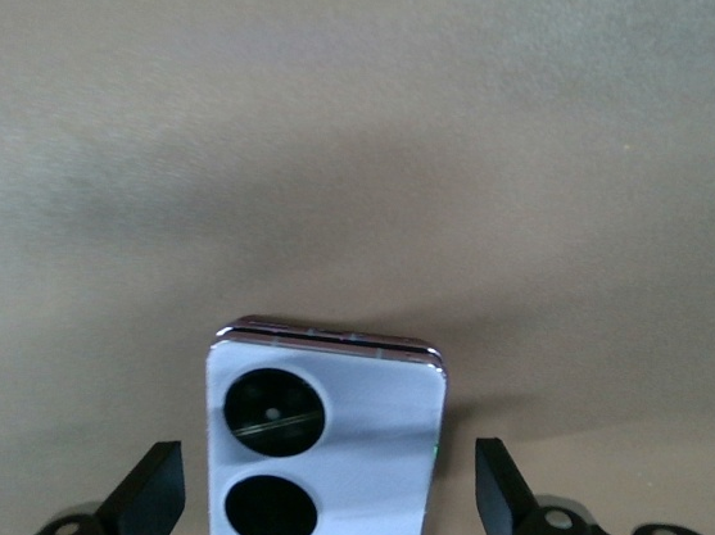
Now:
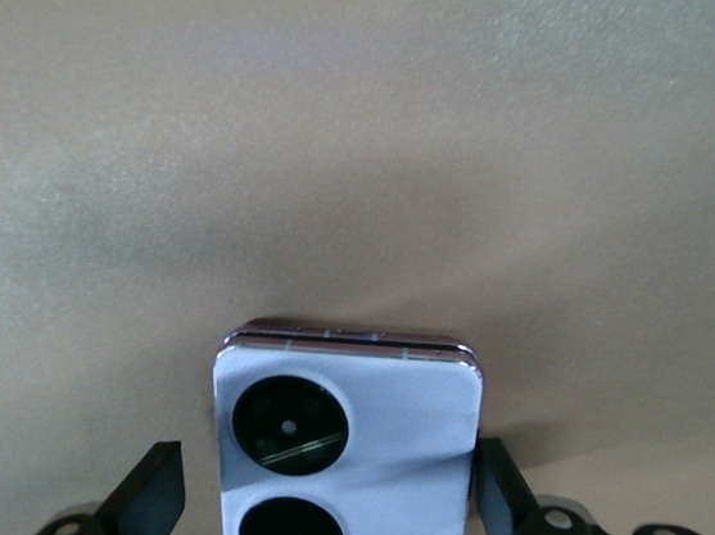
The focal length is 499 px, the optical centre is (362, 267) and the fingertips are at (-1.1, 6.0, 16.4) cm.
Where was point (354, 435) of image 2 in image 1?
[330, 423]
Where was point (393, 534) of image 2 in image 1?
[363, 511]
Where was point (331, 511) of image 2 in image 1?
[307, 489]
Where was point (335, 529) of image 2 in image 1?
[310, 505]
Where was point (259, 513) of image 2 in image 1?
[243, 489]
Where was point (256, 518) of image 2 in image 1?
[240, 493]
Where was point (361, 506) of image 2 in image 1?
[334, 485]
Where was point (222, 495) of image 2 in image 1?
[211, 471]
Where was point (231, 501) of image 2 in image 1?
[218, 476]
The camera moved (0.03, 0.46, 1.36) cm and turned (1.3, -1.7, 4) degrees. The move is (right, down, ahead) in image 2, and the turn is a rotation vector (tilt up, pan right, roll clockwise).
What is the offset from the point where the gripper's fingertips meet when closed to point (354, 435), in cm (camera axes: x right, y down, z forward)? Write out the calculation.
Match in image 1: (330, 423)
Lens distortion: small
Without the rotation = (330, 423) rotated by (-1.3, 1.7, -4) degrees = (356, 437)
Shift in x = 356 - 354 = 2 px, too small to triangulate
Depth ≈ 13.7 cm
Right of the camera = (x - centre x) * depth / focal length = (354 - 362) * 13.7 / 499 = -0.2 cm
Down from the camera = (y - centre y) * depth / focal length = (435 - 267) * 13.7 / 499 = 4.6 cm
From the fingertips = (right, down, depth) - fingertips = (-0.2, 4.6, 13.7) - (-1.1, 6.0, 16.4) = (0.9, -1.4, -2.7) cm
Between the fingers? maybe
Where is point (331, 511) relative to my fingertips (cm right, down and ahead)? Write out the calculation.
Match in image 1: (307, 489)
Lens distortion: small
Without the rotation = (307, 489) rotated by (-1.3, 1.7, -4) degrees = (338, 505)
Shift in x = 338 - 331 = 7 px, too small to triangulate
Depth ≈ 14.5 cm
Right of the camera = (x - centre x) * depth / focal length = (331 - 362) * 14.5 / 499 = -0.9 cm
Down from the camera = (y - centre y) * depth / focal length = (511 - 267) * 14.5 / 499 = 7.1 cm
From the fingertips = (right, down, depth) - fingertips = (-0.9, 7.1, 14.5) - (-1.1, 6.0, 16.4) = (0.2, 1.1, -1.9) cm
Between the fingers? yes
